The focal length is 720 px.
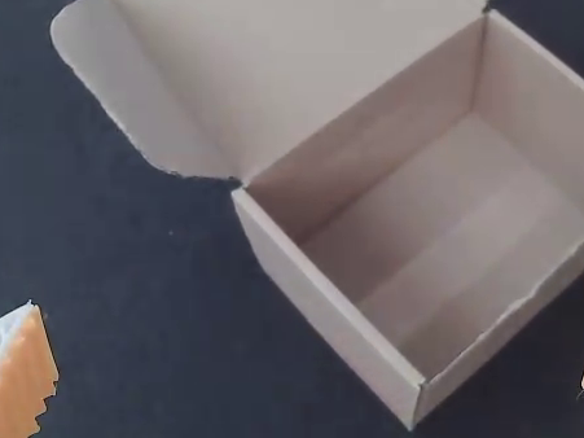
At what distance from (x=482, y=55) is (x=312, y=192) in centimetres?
13.0

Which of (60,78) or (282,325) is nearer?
(282,325)

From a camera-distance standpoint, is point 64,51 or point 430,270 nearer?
point 64,51

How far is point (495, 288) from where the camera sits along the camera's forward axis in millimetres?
381

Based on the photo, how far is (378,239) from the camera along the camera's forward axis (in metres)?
0.403

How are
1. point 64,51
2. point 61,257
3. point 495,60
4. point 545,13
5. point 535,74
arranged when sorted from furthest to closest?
point 545,13, point 61,257, point 495,60, point 535,74, point 64,51

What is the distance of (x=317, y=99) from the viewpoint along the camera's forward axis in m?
0.339

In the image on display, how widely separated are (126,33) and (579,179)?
25.8 cm

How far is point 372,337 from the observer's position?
288 millimetres

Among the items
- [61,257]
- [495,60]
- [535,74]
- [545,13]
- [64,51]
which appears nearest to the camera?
[64,51]

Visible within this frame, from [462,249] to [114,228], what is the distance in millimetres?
210

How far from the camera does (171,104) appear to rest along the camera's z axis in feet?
1.014

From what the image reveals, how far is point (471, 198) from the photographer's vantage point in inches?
16.08

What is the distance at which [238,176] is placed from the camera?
32.5 cm

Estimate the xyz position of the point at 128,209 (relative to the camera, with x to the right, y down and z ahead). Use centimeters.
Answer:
(-10.2, -0.6, 43.7)

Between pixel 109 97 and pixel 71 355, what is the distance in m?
0.196

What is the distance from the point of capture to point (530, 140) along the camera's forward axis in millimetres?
404

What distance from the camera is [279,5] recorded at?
346 mm

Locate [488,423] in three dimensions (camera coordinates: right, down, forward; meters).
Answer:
(0.102, 0.108, 0.350)

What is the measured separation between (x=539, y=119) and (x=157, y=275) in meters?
0.238

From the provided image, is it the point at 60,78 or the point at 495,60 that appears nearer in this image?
the point at 495,60

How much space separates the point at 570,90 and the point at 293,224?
6.48 inches

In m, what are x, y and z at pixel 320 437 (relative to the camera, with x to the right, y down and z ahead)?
(0.014, 0.114, 0.358)
